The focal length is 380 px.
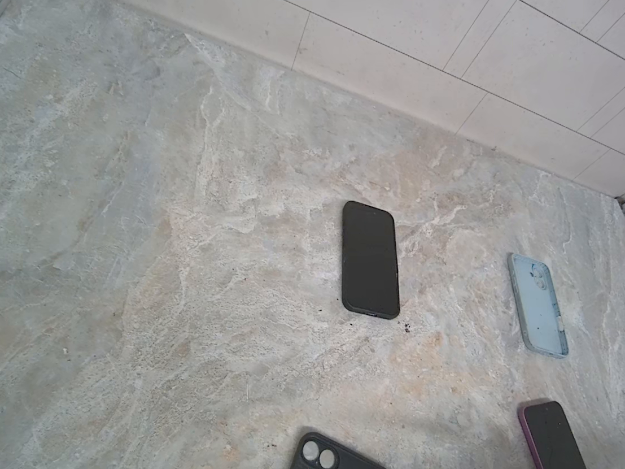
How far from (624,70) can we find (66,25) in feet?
2.733

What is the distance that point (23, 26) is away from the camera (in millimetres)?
481

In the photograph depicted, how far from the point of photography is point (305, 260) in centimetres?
45.2

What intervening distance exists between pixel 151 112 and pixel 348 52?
32.6 centimetres

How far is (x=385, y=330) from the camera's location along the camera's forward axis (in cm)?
44.0

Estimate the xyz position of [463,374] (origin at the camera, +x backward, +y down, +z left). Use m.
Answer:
(-0.448, 0.163, -0.185)

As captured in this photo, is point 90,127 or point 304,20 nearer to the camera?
point 90,127

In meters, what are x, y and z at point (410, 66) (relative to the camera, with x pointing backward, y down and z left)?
(-0.661, -0.249, -0.160)

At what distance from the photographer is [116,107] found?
1.537 ft

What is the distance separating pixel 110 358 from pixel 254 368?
0.127 m

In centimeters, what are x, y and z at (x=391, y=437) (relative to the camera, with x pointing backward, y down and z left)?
(-37.1, 19.8, -8.2)

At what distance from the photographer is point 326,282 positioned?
0.446m

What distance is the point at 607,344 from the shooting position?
0.581 m

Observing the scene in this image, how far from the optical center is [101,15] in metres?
0.541

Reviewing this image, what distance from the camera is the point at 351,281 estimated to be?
45.0 centimetres

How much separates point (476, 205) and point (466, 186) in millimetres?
37

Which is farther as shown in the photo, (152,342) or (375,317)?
(375,317)

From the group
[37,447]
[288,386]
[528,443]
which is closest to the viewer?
[37,447]

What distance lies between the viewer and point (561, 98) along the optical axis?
2.306 ft

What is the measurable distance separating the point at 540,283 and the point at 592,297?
0.132 metres

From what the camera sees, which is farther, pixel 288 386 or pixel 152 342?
pixel 288 386

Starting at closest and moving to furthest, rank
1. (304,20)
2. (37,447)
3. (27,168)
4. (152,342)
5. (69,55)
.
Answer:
(37,447) → (152,342) → (27,168) → (69,55) → (304,20)

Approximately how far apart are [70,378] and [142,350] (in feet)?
0.187
